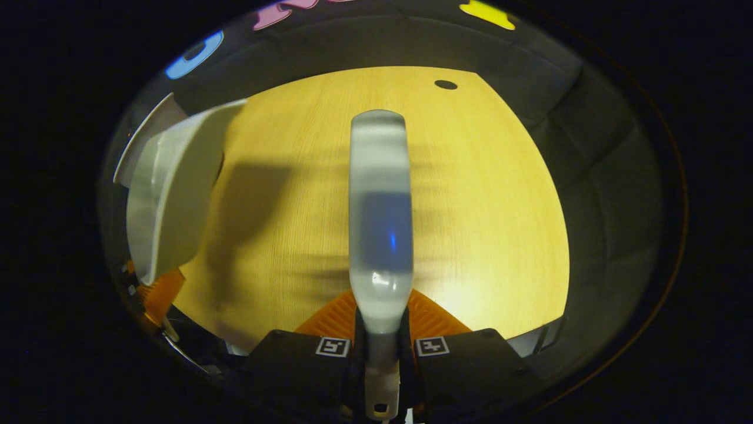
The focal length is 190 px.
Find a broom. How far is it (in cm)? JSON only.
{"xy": [379, 218], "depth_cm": 10.0}
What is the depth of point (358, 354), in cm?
6.3
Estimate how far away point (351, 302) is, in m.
0.115
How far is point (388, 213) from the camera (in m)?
0.100
